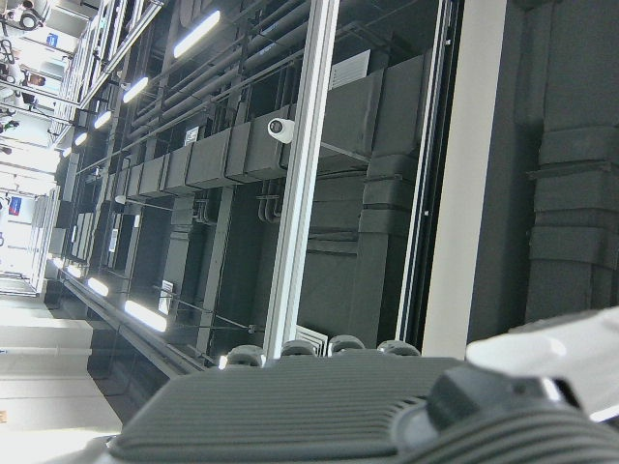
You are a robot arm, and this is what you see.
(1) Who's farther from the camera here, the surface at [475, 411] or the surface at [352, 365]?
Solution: surface at [352, 365]
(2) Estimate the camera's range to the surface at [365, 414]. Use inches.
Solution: 3.8
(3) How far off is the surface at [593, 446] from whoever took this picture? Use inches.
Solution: 2.8
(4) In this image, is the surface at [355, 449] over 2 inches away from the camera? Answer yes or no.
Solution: yes
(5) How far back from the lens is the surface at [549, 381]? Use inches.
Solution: 3.3
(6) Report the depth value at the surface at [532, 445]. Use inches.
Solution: 2.9
